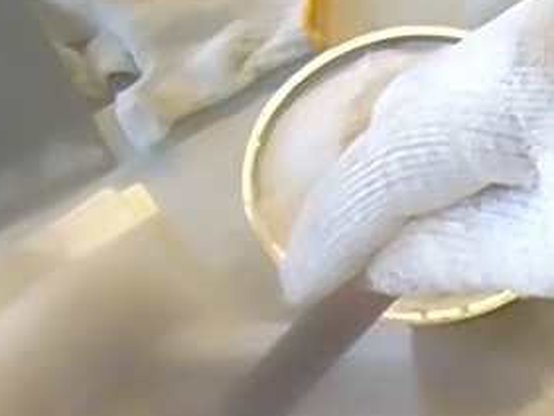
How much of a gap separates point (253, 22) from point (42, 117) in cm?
11.5

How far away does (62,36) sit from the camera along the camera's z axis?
59.5 cm

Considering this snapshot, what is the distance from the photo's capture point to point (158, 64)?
58.6 cm

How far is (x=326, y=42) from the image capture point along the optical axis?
57.7 centimetres

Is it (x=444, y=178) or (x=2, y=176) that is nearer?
(x=444, y=178)

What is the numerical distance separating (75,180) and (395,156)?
12.41 inches

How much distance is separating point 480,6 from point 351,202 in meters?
0.277

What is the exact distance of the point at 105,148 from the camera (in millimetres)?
563

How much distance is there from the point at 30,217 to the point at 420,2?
0.220 metres

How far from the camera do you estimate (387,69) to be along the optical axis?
0.532 meters

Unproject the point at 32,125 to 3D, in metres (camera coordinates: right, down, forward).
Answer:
(-0.119, -0.041, 0.572)

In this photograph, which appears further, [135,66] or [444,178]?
[135,66]

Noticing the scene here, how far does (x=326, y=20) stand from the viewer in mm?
585

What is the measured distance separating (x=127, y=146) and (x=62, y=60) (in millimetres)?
64

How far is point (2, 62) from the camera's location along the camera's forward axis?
58.3cm

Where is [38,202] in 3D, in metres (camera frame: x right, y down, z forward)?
(-0.113, -0.003, 0.558)

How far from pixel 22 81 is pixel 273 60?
0.407 ft

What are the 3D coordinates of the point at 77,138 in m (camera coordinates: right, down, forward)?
(-0.096, -0.034, 0.565)

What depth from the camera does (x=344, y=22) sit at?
23.19 inches

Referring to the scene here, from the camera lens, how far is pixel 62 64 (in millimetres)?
588
